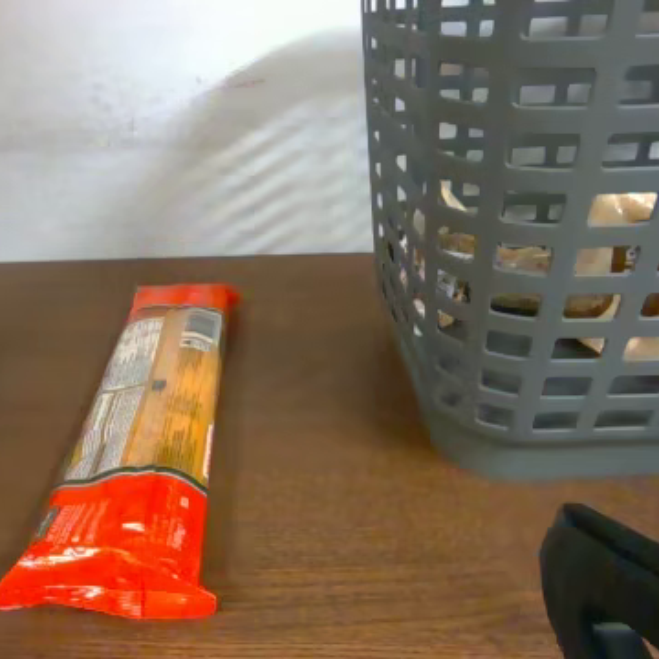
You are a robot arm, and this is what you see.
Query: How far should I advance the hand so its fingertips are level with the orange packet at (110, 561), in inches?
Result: The orange packet at (110, 561): 4.7 inches.
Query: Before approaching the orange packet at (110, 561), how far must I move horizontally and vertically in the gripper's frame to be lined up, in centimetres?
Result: You'd move 6.3 centimetres left and 13.3 centimetres down.
